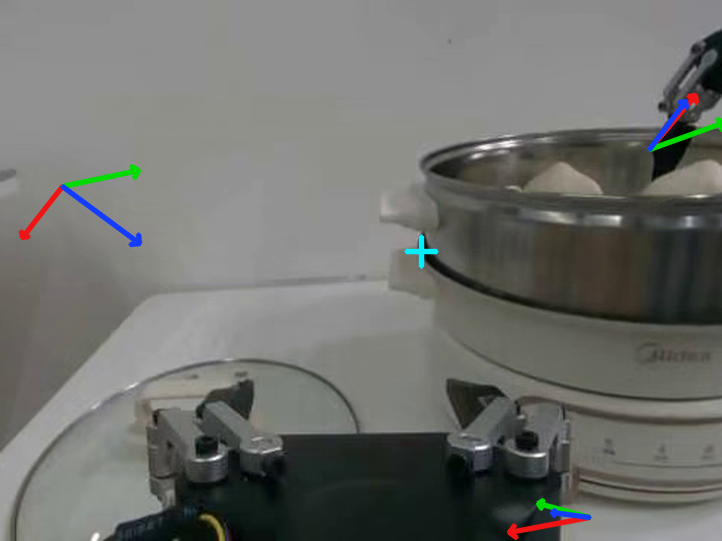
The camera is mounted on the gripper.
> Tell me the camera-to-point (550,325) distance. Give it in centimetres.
30.5 centimetres
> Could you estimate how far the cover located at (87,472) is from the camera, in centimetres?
38.8 centimetres
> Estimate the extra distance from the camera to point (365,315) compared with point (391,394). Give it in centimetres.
15.8 centimetres
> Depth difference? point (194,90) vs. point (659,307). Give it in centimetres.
36.5 centimetres
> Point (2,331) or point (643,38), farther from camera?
Point (2,331)
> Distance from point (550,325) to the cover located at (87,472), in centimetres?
38.3 centimetres
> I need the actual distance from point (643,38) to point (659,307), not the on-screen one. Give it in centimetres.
51.0 centimetres
